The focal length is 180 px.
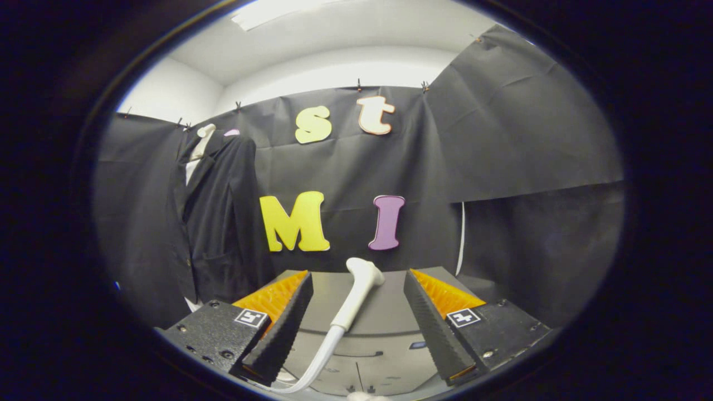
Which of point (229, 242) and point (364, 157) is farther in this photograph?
point (364, 157)

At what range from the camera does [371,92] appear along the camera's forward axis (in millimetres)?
836

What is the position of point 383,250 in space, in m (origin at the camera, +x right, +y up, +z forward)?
(0.107, -0.265, 0.845)

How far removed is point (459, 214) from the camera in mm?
725

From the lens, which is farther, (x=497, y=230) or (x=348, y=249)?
(x=348, y=249)

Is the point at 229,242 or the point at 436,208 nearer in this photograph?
the point at 229,242

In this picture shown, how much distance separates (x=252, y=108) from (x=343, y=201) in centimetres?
94.5

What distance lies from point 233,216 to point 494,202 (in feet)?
2.701

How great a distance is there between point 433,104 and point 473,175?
466 millimetres

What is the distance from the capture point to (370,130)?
824 mm

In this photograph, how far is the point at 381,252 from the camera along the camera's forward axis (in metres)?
0.846

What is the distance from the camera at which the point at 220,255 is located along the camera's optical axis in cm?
32.8

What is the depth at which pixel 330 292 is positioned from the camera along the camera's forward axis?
16.41 inches

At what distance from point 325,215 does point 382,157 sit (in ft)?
1.368

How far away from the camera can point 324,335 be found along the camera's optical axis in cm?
22.7

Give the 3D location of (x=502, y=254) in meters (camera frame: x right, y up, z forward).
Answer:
(0.513, -0.214, 0.474)

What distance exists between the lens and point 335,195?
82.8cm

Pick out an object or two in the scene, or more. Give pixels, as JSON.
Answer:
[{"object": "bright light panel", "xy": [273, 11]}, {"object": "thin white cord", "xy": [462, 239]}, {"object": "white ceiling", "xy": [334, 33]}]
